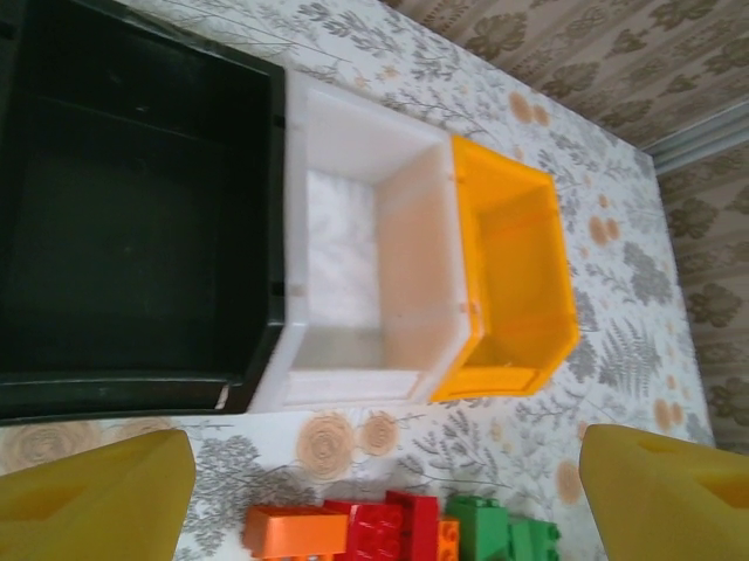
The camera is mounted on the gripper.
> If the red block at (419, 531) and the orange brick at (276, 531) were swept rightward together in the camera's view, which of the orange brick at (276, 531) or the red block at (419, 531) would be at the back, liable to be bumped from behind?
The orange brick
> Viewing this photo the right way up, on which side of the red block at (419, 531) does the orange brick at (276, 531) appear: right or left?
Left
